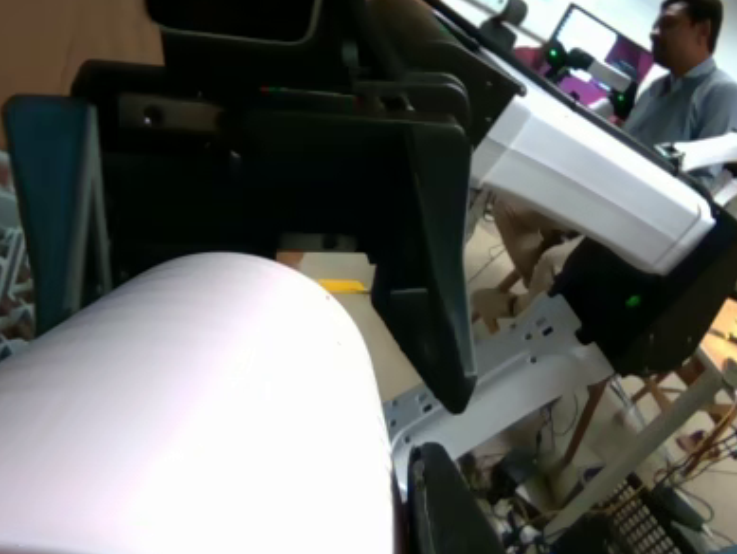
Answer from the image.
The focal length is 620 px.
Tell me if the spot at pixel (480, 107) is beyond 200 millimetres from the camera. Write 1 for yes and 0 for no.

1

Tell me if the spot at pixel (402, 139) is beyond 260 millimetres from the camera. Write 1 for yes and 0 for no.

0

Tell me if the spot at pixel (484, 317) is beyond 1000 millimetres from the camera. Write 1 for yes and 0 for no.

1

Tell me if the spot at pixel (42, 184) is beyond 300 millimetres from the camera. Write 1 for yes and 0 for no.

0

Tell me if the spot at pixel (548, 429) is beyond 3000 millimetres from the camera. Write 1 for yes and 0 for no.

0

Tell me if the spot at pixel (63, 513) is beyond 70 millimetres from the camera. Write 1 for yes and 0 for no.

0

